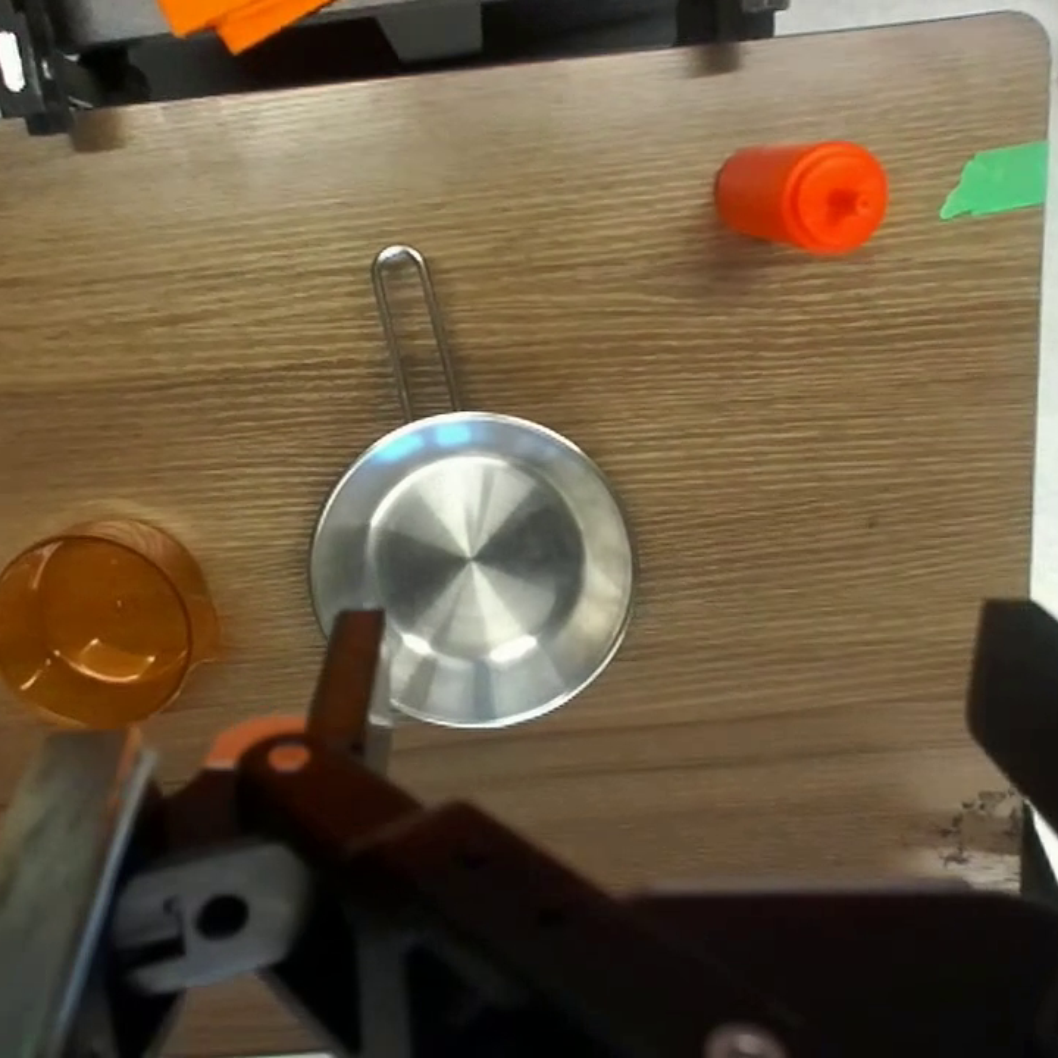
width of the amber pot at (x=94, y=619) less than 120 millimetres? Answer: Yes
In terms of the image's left and right, which way does the amber pot at (x=94, y=619) go to reach the red squeeze bottle? Answer: right
The amber pot at (x=94, y=619) is the goal: which vertical direction on screen gets the red squeeze bottle there? Answer: down
